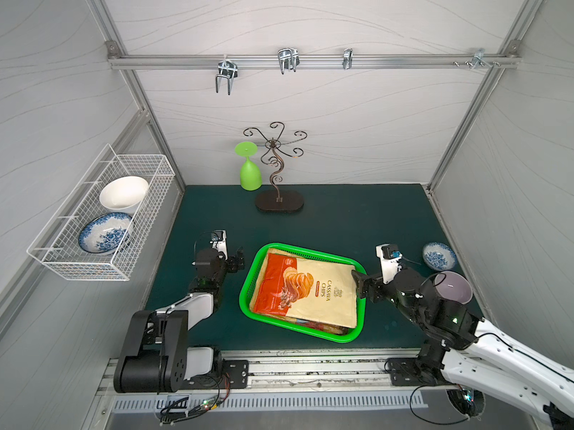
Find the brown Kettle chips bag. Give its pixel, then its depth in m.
(327, 328), 0.786 m
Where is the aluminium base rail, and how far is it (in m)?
(320, 379), 0.742 m
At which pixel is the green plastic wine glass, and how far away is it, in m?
(250, 182), 0.987 m
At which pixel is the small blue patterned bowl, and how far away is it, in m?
(440, 256), 0.993 m
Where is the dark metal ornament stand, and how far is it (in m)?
(268, 201), 1.171 m
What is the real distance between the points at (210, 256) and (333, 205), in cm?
64.4
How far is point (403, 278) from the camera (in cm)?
55.5
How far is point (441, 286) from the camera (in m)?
0.894
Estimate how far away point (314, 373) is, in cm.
76.5
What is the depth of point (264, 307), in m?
0.757
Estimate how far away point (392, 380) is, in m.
0.744
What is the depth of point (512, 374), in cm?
47.6
